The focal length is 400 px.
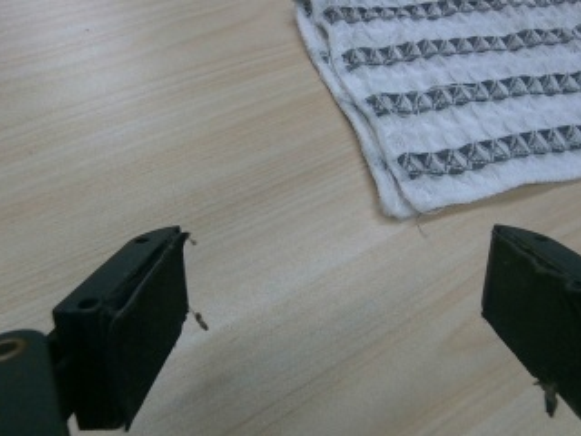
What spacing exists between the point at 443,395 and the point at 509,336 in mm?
47

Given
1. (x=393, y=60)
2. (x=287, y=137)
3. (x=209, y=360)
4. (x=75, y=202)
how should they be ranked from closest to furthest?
(x=209, y=360) → (x=75, y=202) → (x=287, y=137) → (x=393, y=60)

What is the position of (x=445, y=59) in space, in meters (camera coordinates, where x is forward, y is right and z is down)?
(0.199, 0.080, -0.082)

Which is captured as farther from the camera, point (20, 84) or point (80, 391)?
point (20, 84)

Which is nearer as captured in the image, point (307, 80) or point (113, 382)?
point (113, 382)

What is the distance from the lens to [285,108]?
0.177 meters

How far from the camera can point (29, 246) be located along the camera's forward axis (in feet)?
0.456

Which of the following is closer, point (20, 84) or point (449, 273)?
point (449, 273)

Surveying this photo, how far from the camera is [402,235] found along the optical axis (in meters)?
0.148

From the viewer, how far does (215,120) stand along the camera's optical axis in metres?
0.171

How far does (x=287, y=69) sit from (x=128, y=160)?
8.5 cm

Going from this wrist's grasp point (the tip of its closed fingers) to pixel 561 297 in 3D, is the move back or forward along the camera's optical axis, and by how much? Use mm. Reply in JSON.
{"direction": "back", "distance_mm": 46}

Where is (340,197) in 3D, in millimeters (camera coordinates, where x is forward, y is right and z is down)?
(155, 20, -8)

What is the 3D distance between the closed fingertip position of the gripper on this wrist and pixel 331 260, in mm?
30

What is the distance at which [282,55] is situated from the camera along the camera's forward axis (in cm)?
19.5

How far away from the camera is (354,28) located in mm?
208

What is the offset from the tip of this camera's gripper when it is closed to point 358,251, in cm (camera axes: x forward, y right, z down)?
(3.1, 1.1, 0.5)

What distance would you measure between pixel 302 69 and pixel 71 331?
0.160 m

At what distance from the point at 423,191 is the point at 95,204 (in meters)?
0.127

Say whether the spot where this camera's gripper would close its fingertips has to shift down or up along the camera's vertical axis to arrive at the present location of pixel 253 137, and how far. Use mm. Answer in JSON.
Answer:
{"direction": "up", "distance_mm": 42}

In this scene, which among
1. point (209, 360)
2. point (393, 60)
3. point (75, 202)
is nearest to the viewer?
point (209, 360)

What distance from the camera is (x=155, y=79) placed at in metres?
0.182

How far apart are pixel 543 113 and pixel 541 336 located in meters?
0.151

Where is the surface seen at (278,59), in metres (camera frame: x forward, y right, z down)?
(0.193, -0.006, -0.078)

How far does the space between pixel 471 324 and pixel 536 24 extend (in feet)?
0.618

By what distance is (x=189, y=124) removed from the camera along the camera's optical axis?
17.0 centimetres

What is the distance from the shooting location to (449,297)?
5.37 inches
